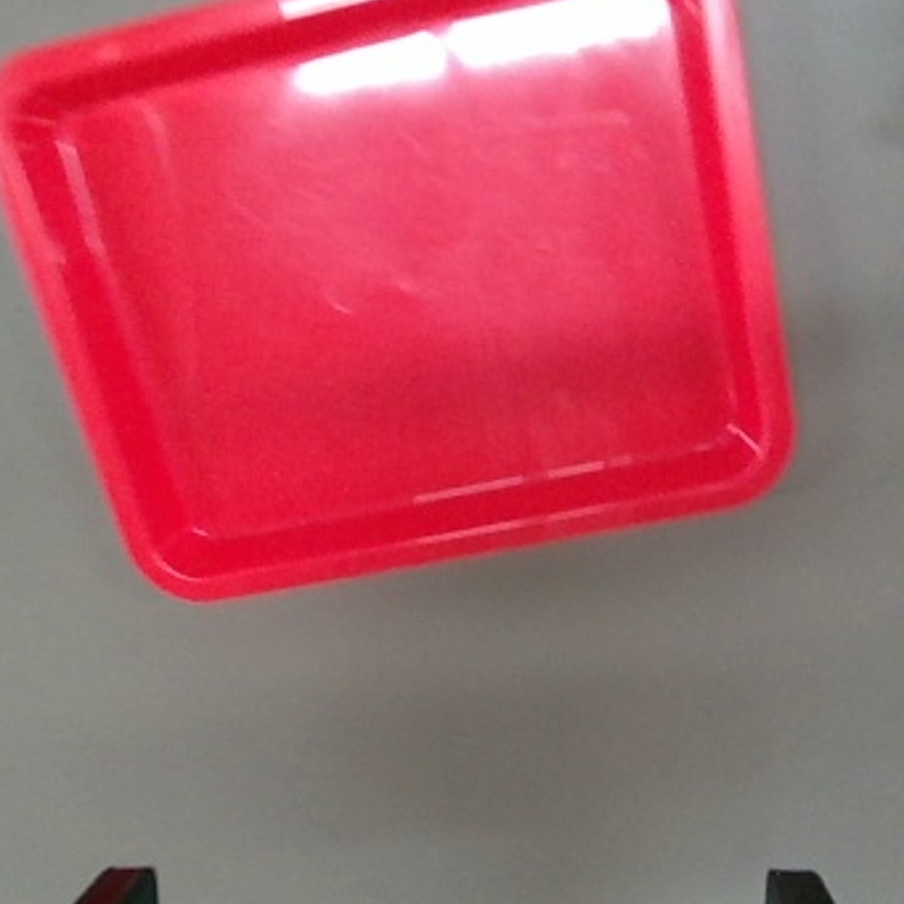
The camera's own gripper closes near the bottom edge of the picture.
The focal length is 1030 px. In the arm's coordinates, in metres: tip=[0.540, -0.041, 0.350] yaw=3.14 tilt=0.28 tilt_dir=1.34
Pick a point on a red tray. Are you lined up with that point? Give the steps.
Red tray: at (396, 242)
Where the gripper would land: (555, 368)
Offset right in the picture ~ -0.074 m
Offset up in the picture ~ 0.061 m
Picture right, in the arm's axes = (cos(yaw), sin(yaw)) = (cos(3.14), sin(3.14)) = (-1.000, 0.002)
Picture up, in the arm's axes = (-sin(yaw), cos(yaw)) = (-0.002, -1.000)
Move = offset right * picture right + offset up * picture up = -0.074 * (-1.000, 0.002) + 0.061 * (-0.002, -1.000) = (0.074, -0.061) m
Target = tip + move = (0.540, -0.041) + (0.074, -0.061) = (0.614, -0.102) m
Distance to move = sqrt(0.074**2 + (-0.061)**2) = 0.096 m
Lined up (within 0.02 m)? 0.096 >= 0.02, so no
